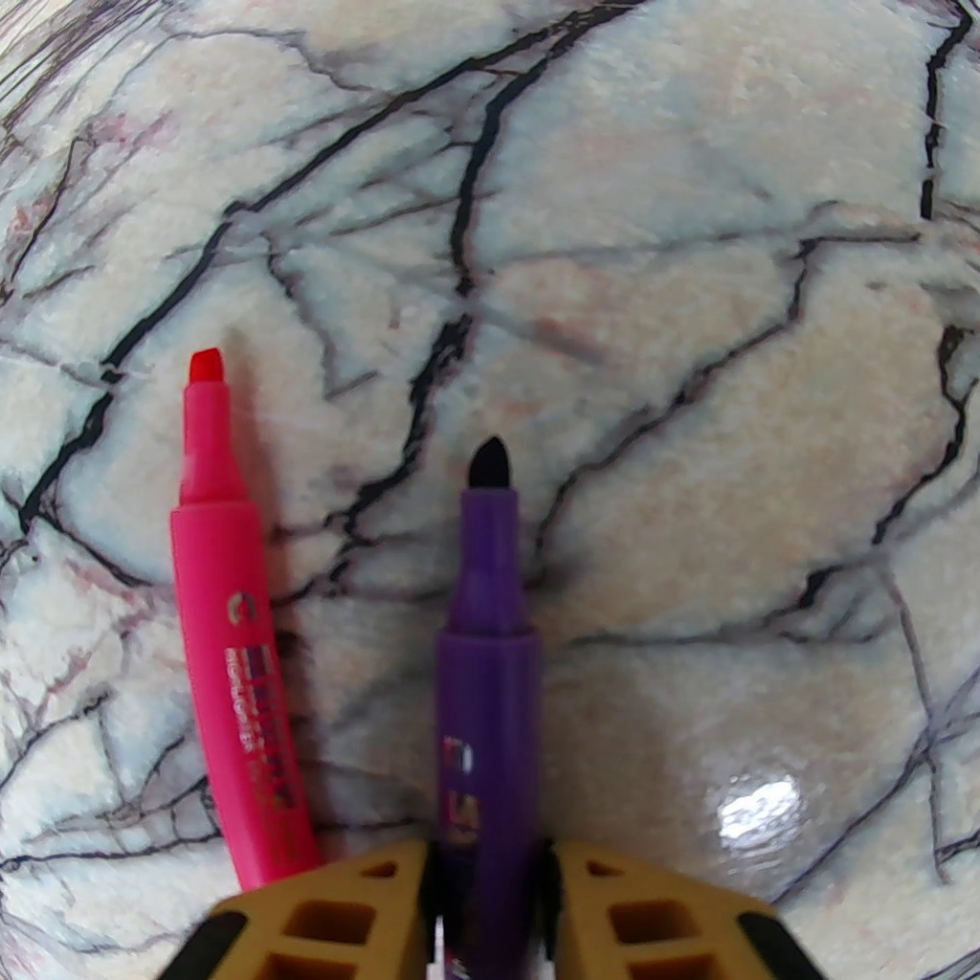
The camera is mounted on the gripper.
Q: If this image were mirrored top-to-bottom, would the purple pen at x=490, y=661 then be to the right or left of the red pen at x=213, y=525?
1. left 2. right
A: 2
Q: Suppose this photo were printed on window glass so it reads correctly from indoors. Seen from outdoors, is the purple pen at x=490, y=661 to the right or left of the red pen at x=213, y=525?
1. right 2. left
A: 2
